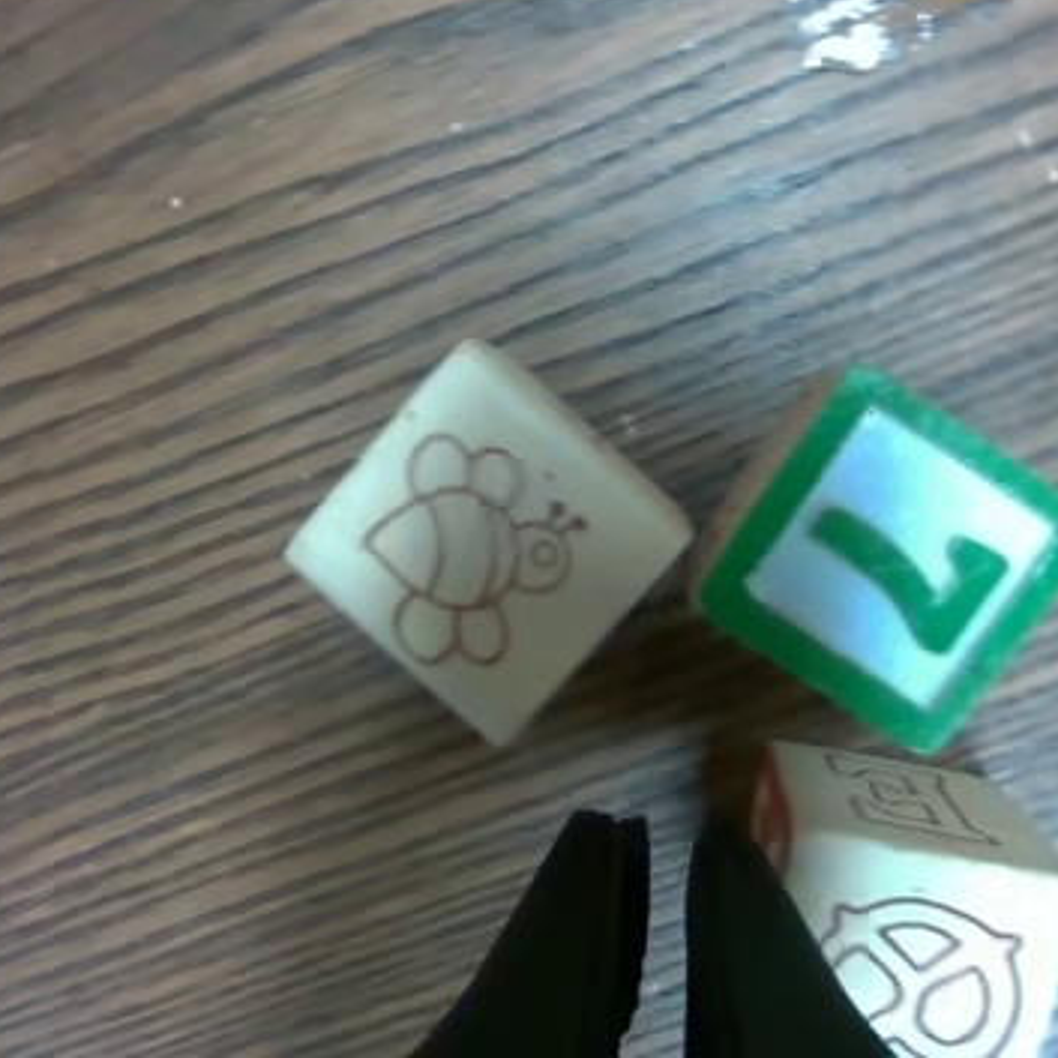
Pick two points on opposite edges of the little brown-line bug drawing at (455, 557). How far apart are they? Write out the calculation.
True size: about 2.1 cm
Edges: (397, 629), (525, 471)
Apparent size = sqrt((525 - 397)^2 + (629 - 471)^2) = 203 px
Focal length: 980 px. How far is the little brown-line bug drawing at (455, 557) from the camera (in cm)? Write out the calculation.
Distance = focal length * true size / apparent size = 980 * 2.1 / 203 = 10.1 cm
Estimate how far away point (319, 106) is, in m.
0.123
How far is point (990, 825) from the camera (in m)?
0.111
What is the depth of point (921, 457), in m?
0.095
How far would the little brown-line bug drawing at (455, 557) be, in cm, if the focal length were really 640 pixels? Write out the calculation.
Distance = focal length * true size / apparent size = 640 * 2.1 / 203 = 6.6 cm
